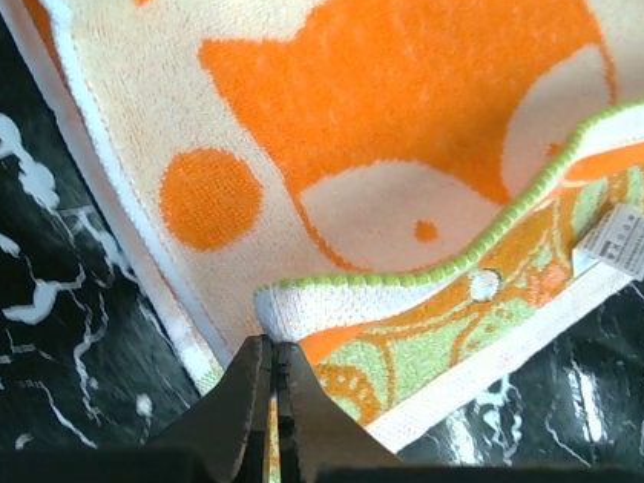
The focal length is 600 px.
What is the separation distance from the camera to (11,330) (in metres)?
0.164

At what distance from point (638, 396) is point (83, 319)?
29.1 cm

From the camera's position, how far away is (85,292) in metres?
0.173

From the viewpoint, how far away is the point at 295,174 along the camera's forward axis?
190 millimetres

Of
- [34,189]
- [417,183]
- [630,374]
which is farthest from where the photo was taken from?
[630,374]

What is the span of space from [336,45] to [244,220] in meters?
0.063

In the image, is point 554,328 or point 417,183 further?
point 554,328

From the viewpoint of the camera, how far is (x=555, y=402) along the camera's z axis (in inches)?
11.47

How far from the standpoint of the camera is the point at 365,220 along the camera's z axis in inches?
7.81

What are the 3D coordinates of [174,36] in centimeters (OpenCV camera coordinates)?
(-4.2, -5.8, 17.1)

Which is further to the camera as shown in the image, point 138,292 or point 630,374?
point 630,374

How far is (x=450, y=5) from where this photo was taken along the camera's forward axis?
21.2 centimetres

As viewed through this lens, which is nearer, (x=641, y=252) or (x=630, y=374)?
(x=641, y=252)

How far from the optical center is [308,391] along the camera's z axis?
0.107 metres

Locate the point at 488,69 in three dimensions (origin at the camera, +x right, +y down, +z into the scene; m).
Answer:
(0.059, -0.061, 0.221)

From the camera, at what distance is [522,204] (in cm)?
19.1

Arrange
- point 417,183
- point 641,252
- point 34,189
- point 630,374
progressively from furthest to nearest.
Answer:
point 630,374, point 641,252, point 417,183, point 34,189

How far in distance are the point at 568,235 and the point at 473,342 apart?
66mm

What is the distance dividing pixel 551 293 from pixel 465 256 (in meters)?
0.118

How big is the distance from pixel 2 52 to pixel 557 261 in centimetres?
22.9

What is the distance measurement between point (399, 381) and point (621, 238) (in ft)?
0.402

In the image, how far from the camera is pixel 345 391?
22.5cm

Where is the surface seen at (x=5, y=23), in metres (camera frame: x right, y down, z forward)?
(-0.082, -0.057, 0.153)
